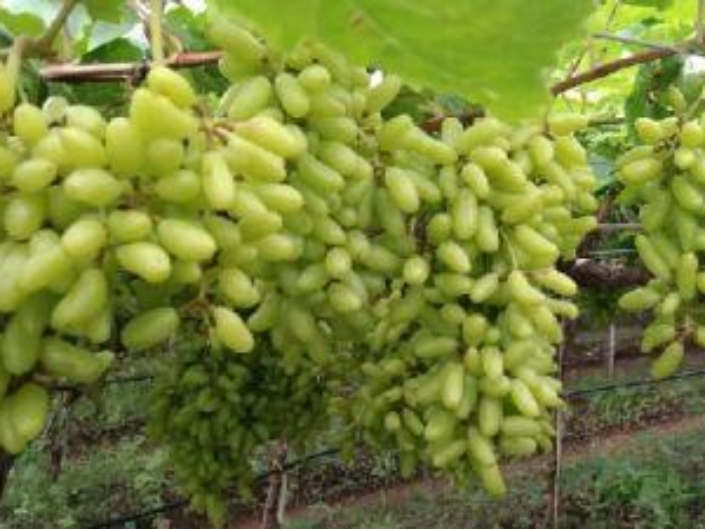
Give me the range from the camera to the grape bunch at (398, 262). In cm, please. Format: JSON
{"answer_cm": 88.2}
